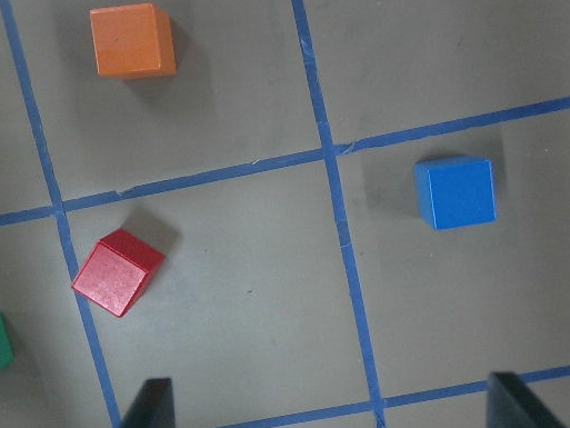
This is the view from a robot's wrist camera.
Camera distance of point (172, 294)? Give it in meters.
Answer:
Roughly 0.473 m.
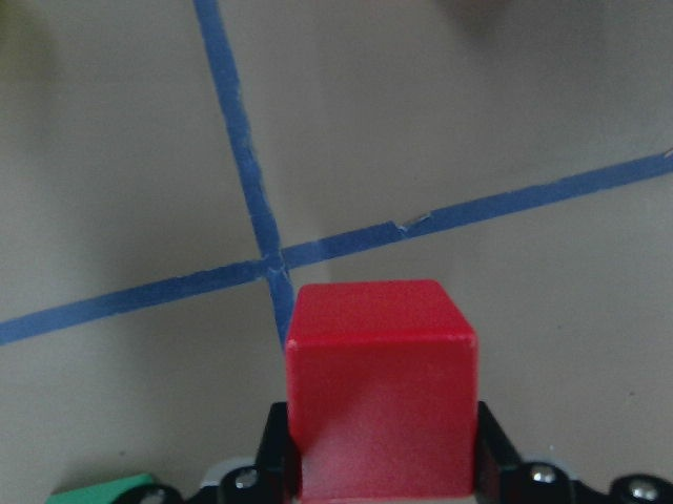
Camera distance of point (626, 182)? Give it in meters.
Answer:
Roughly 0.216 m.
